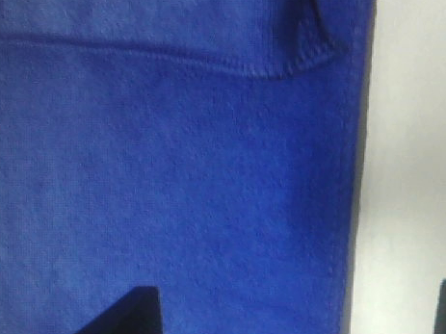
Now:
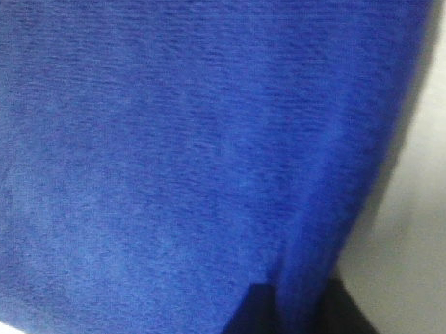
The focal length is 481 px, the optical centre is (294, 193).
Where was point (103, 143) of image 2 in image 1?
[146, 256]
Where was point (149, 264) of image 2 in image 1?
out of view
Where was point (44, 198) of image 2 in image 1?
[96, 289]
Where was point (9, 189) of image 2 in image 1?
[68, 280]
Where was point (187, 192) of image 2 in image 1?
[203, 294]
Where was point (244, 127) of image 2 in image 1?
[244, 256]
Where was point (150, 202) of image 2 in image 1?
[176, 298]
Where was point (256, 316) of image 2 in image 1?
on the gripper
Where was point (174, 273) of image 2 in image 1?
out of view
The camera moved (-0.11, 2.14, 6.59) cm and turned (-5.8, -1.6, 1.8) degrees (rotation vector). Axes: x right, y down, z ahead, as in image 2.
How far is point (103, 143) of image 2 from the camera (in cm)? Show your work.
Same point in image 1: (146, 256)
Lens distortion: small
Corrected for the turn = (146, 256) rotated by (5.8, 1.6, -1.8) degrees = (163, 211)
Parallax in y = 211 - 143 = 68 px
Pixels from centre = 211 - 193 = 18 px
Depth = (focal length * move down - pixels from centre * move ahead) / parallax = (481 * 2.14 - 18 * 6.59) / 68 = (1029.34 - 118.62) / 68 = 910.72 / 68 = 13.4 cm
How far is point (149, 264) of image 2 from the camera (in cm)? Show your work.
Same point in image 1: out of view, so can't triangulate
Depth by eye: about 14.3 cm
